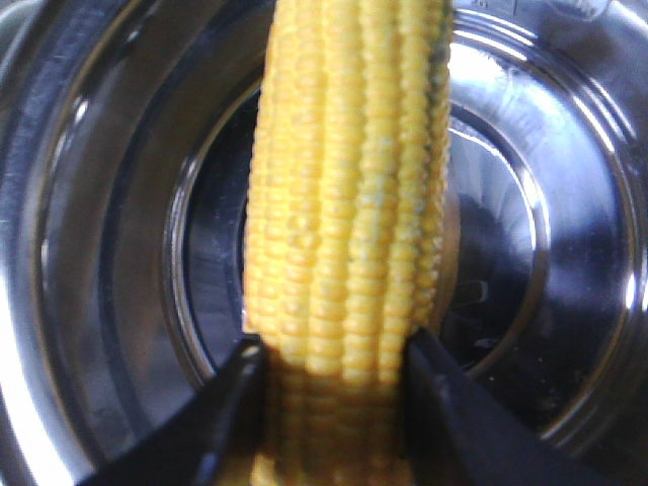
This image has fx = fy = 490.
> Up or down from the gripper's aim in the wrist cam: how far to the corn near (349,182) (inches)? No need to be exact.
up: 2
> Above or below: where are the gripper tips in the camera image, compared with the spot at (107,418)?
above
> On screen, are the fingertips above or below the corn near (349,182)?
below
